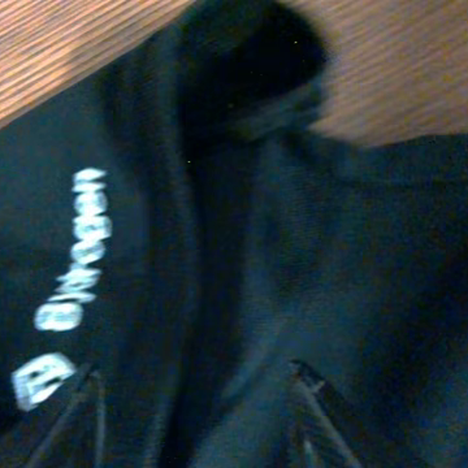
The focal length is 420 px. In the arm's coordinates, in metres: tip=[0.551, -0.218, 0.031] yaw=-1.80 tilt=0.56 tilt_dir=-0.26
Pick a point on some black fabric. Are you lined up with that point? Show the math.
Black fabric: pixel (397, 264)
Where the gripper would land: (193, 359)
Error right in the image ≈ 0.065 m
Error up in the image ≈ 0.029 m
Image right, in the arm's axes = (cos(yaw), sin(yaw)) = (cos(-1.80), sin(-1.80)) = (-0.227, -0.974)
Image up, in the arm's axes = (-sin(yaw), cos(yaw)) = (0.974, -0.227)
Move = error right × image right + error up × image up = 0.065 × (-0.227, -0.974) + 0.029 × (0.974, -0.227) = (0.013, -0.070) m
Goal = tip + move = (0.551, -0.218) + (0.013, -0.070) = (0.564, -0.288) m
Distance to move = √(0.013² + (-0.070)²) = 0.071 m
Lined up (within 0.02 m)? 0.071 ≥ 0.02, so no
